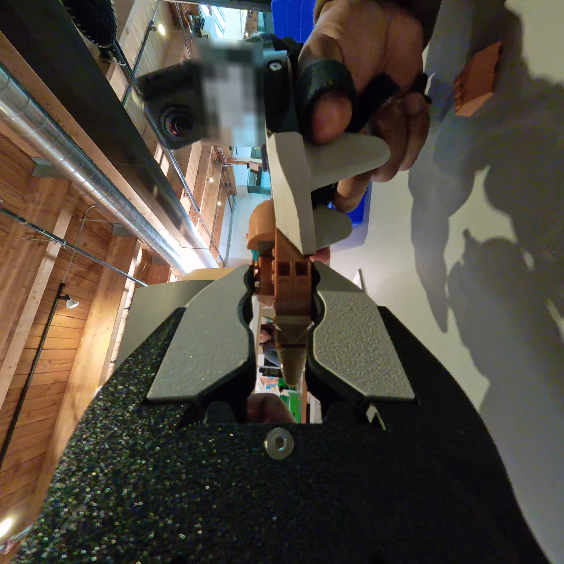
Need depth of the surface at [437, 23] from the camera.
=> 187 mm
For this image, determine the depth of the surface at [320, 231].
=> 179 mm
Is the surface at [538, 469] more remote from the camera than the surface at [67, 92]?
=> nope
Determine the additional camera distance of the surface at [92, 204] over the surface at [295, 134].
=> 3024 mm
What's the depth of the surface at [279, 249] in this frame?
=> 108 mm
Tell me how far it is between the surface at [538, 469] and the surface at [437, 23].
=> 295 mm
